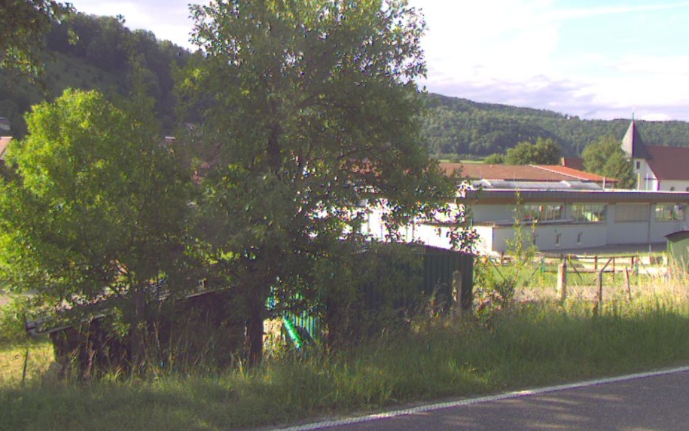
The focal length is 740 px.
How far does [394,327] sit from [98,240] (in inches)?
139

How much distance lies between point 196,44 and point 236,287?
2.66 m

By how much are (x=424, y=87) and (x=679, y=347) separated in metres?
3.96

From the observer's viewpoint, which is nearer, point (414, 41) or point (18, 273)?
point (18, 273)

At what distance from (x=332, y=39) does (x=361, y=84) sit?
72cm

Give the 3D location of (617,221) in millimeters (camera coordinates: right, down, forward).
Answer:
(25140, 537, 73491)

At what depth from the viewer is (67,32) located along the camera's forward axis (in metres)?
9.81

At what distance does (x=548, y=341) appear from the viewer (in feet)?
25.9

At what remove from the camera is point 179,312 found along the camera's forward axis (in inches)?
307

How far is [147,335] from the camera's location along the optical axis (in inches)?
343

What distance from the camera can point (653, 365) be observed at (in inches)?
309

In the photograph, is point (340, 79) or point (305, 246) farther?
point (305, 246)

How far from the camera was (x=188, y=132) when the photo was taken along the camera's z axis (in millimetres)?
8098

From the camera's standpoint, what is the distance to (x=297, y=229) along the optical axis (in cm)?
769

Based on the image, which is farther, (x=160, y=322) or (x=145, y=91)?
(x=160, y=322)

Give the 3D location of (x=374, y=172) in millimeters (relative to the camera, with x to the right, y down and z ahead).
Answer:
(336, -494, 8900)

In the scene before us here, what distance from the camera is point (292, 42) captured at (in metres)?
7.22

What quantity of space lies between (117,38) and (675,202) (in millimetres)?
78480

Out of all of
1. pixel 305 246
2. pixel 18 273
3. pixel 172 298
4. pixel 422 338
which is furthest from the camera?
pixel 422 338

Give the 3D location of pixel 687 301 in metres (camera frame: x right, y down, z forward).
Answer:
(4.65, 1.14, 10.93)

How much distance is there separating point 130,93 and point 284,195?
1953 mm

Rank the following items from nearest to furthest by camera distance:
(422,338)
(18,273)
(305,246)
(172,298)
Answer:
(18,273) → (172,298) → (305,246) → (422,338)

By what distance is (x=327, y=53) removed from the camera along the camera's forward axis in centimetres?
757
